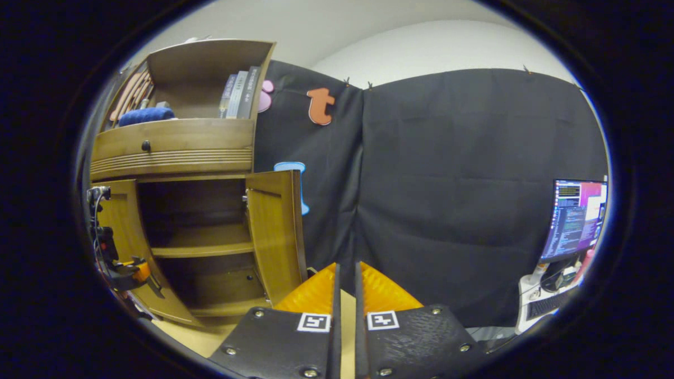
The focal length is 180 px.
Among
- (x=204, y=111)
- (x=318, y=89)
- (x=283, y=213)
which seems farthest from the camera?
(x=318, y=89)

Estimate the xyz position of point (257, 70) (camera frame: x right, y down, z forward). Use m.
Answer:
(-0.304, -0.503, 0.480)

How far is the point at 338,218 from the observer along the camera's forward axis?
44.10 inches

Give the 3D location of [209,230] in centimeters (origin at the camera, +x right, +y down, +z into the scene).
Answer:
(-47.6, 17.1, 52.9)

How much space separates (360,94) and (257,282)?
1527mm

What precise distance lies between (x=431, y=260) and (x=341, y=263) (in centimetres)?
62.8

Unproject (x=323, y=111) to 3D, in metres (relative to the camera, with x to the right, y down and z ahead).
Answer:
(-0.088, -0.557, 1.022)

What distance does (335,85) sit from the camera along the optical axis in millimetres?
1089

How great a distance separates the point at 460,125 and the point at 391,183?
521 millimetres

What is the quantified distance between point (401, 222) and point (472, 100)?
843mm

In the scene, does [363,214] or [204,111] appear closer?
[204,111]

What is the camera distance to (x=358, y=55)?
5.698 feet

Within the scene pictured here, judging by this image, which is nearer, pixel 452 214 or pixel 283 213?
pixel 283 213

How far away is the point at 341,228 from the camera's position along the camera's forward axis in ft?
3.711

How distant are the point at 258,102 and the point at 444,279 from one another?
3.654ft

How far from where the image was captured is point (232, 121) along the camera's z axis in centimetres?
36.8

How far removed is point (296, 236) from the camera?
192 mm

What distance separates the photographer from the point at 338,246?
1117mm

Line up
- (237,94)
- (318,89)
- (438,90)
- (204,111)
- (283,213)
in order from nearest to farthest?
(283,213) → (237,94) → (204,111) → (438,90) → (318,89)

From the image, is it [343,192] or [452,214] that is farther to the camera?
[343,192]

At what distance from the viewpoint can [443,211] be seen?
0.716 m

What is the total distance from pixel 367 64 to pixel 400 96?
108.7 centimetres

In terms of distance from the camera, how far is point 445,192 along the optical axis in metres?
0.721
